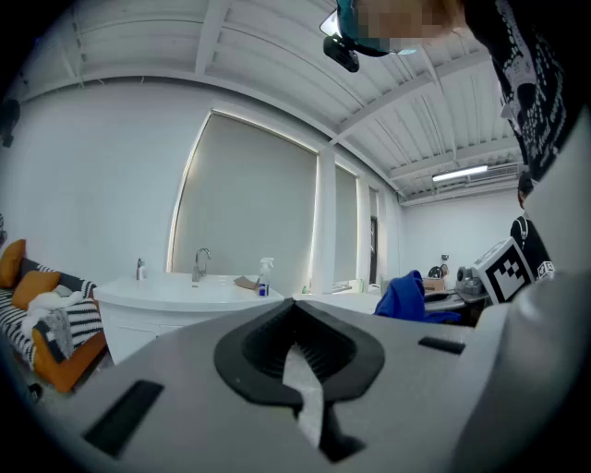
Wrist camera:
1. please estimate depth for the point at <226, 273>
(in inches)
46.9 in.
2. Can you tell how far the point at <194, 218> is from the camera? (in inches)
41.5 in.
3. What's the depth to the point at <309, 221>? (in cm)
180.1 cm.
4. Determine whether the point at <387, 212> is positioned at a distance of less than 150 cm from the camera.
No.
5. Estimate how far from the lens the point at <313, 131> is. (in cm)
175.3 cm.
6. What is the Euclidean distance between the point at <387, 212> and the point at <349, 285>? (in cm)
186.1 cm.
